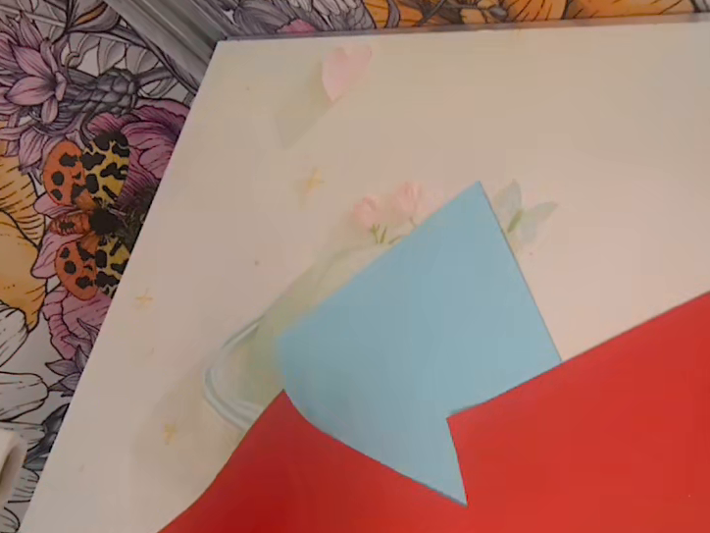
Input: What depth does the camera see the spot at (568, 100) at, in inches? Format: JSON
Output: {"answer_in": 17.1}
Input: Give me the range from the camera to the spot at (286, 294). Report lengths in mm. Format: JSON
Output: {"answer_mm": 524}
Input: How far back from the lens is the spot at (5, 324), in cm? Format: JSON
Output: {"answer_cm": 66.7}
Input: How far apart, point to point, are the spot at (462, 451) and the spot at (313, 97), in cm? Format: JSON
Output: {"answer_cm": 33.2}
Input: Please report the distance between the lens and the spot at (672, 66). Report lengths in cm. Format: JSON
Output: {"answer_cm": 39.6}
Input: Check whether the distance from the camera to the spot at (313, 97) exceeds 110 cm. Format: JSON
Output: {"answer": false}
